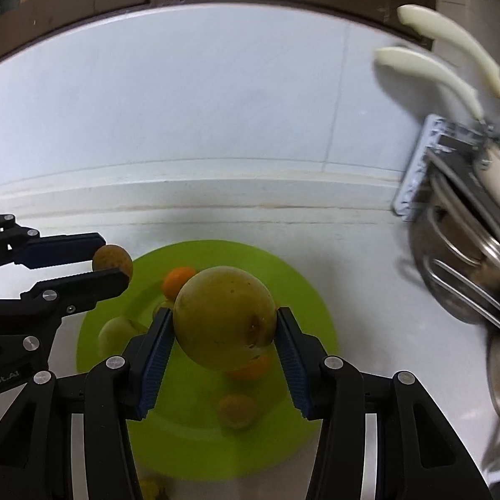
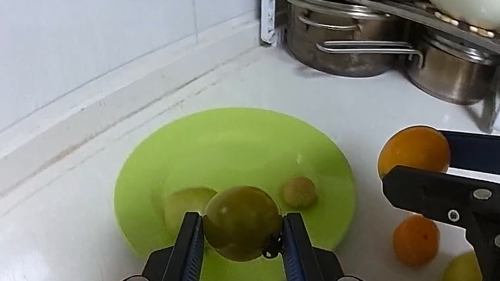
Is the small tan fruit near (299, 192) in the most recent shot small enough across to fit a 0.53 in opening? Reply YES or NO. NO
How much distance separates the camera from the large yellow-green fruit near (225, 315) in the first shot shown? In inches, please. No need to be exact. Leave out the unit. 4
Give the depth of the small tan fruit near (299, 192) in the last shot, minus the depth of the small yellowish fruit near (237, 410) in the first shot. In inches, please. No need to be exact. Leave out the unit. 5
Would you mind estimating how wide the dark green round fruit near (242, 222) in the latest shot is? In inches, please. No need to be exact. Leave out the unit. 1
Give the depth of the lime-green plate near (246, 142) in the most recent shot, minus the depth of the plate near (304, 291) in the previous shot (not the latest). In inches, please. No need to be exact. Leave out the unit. 5
